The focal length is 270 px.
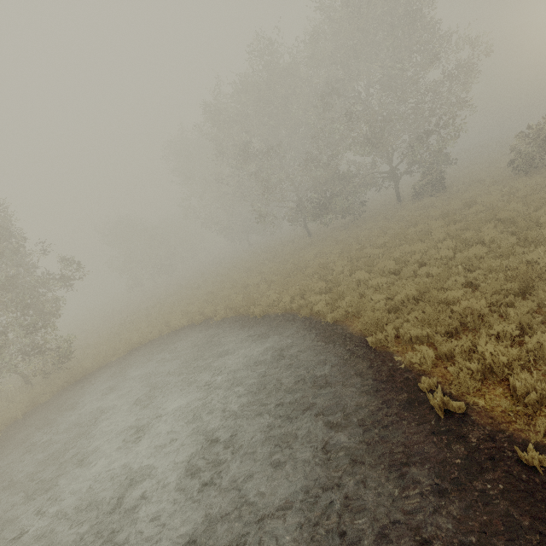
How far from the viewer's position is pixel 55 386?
14.8m

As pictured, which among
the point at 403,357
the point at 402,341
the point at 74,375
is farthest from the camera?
the point at 74,375

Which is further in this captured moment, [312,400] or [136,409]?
[136,409]

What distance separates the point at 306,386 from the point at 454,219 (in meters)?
11.7

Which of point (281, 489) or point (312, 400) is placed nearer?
point (281, 489)

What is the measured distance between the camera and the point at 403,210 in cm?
2128

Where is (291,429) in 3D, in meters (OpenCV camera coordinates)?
(0.39, 3.32, 5.78)

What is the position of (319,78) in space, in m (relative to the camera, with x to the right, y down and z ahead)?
(3.77, -15.72, 22.11)

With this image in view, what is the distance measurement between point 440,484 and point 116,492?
6.63 meters

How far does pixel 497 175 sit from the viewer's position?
66.1 feet

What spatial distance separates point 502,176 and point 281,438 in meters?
22.7

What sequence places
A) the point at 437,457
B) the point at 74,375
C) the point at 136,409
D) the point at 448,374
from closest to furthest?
the point at 437,457 → the point at 448,374 → the point at 136,409 → the point at 74,375

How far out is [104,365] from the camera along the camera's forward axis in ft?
51.1

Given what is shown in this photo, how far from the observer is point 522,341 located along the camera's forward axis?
545 centimetres

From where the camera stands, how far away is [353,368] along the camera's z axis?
6750 mm

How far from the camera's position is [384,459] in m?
4.40

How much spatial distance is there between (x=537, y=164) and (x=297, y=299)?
17243mm

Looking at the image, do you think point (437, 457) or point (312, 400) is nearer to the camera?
point (437, 457)

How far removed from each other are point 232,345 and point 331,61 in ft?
74.1
